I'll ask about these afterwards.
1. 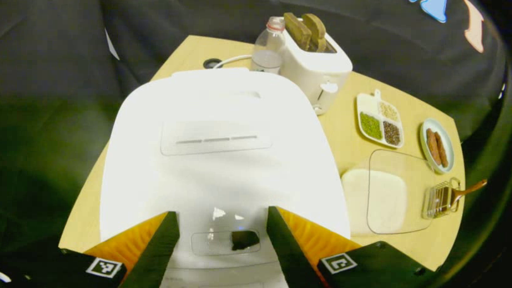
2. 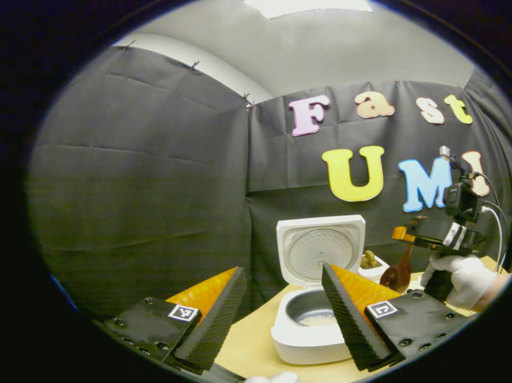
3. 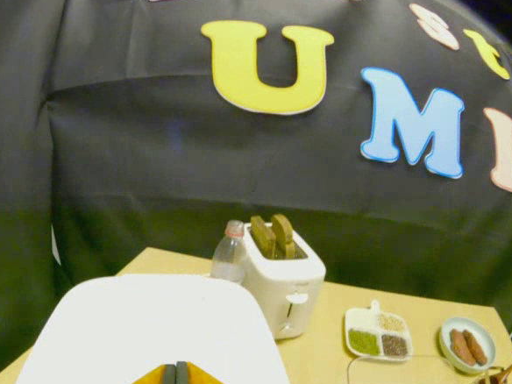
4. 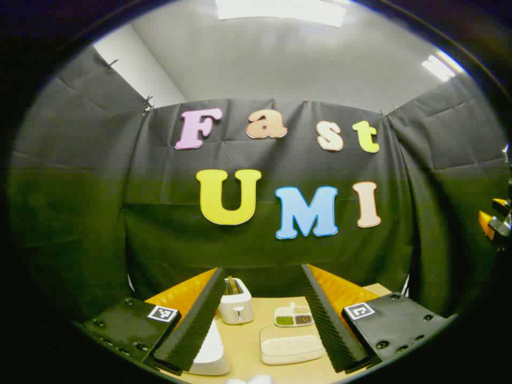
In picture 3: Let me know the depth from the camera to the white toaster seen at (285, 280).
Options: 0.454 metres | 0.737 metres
0.454 metres
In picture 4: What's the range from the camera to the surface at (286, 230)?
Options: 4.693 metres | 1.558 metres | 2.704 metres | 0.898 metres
0.898 metres
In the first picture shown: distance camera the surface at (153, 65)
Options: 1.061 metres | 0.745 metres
0.745 metres
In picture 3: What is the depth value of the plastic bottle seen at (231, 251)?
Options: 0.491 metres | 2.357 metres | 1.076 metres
0.491 metres
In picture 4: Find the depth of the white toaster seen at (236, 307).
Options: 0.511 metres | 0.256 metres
0.511 metres
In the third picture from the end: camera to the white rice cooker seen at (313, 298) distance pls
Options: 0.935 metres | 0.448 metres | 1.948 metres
0.448 metres
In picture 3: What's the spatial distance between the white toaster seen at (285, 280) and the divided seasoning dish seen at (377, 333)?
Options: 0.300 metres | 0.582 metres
0.300 metres
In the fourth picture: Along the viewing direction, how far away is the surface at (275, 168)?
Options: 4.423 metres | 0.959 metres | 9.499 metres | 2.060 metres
0.959 metres
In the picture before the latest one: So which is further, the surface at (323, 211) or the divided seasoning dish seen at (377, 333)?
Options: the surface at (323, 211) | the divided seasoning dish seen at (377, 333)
the surface at (323, 211)
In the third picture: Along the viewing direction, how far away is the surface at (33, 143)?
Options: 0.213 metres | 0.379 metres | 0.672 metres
0.672 metres
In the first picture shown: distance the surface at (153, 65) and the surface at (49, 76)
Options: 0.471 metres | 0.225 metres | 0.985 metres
0.471 metres
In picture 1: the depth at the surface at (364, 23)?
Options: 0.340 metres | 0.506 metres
0.506 metres
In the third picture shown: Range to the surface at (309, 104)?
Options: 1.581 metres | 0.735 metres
0.735 metres
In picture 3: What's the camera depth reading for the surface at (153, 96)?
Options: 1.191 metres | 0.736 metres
0.736 metres
